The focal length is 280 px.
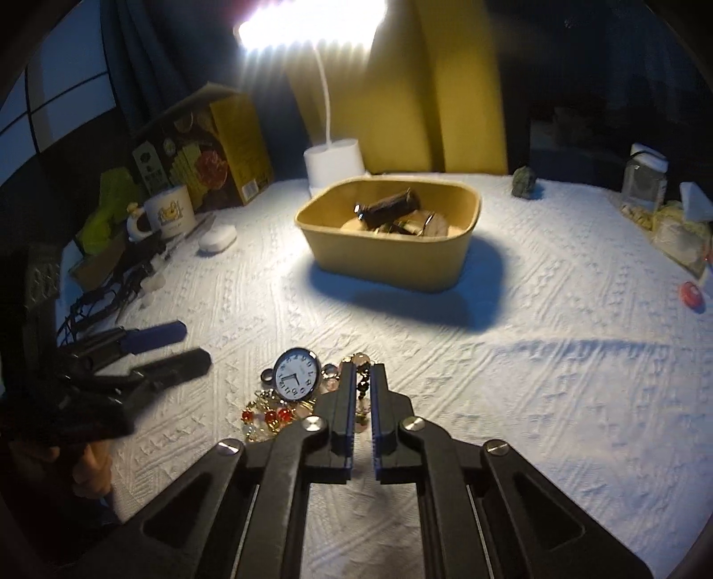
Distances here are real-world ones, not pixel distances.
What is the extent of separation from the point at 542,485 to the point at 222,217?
1.772 ft

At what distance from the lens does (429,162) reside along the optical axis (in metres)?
0.43

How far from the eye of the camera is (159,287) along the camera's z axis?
31.9 centimetres

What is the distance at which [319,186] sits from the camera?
0.42 metres

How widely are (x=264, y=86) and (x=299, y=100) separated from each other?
8.4 cm

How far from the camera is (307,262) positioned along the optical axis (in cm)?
29.0

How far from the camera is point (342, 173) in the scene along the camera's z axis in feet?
1.33

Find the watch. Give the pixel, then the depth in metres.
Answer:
[296, 373], 0.178 metres

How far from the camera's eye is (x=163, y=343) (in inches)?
7.10

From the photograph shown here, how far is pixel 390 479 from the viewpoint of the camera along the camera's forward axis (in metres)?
0.07

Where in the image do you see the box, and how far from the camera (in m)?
(401, 258), 0.204 m

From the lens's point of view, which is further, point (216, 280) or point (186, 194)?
point (186, 194)

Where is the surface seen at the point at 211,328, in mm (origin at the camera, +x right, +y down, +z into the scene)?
(-148, 30, 242)

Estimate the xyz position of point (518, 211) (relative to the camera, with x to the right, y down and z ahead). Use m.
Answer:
(0.201, -0.110, 0.293)

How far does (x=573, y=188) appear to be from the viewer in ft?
1.05

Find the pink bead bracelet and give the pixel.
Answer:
(356, 361)

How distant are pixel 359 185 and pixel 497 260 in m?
0.17

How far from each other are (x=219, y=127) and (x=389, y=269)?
0.40m

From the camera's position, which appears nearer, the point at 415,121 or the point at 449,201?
the point at 449,201

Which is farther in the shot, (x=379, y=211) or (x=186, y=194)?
(x=186, y=194)
